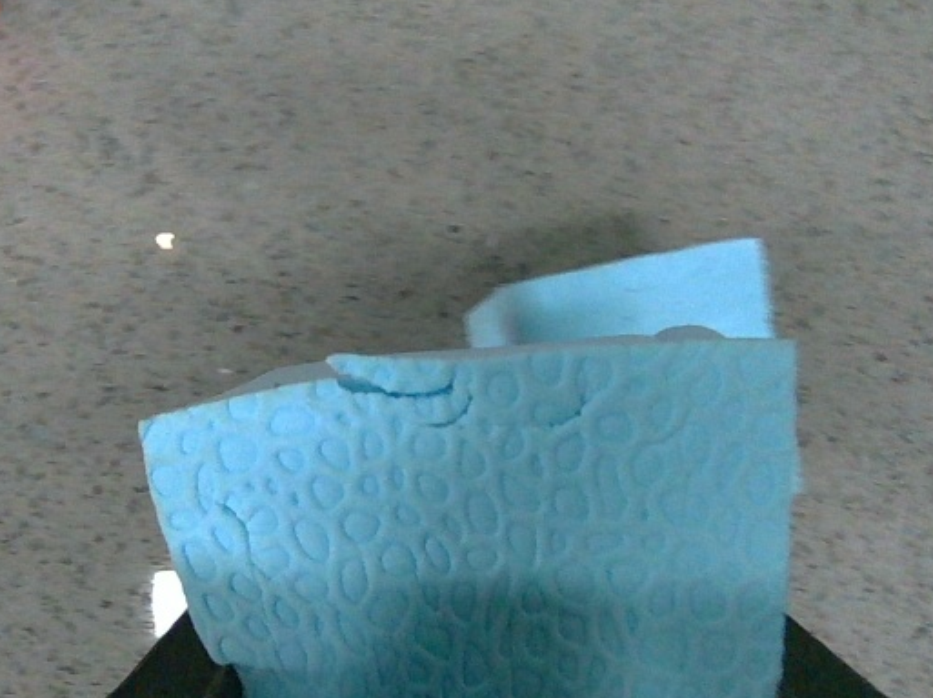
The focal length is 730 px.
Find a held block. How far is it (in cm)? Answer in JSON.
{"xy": [488, 551], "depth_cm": 6.7}
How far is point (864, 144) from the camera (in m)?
0.230
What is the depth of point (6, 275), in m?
0.209
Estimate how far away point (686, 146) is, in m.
0.225
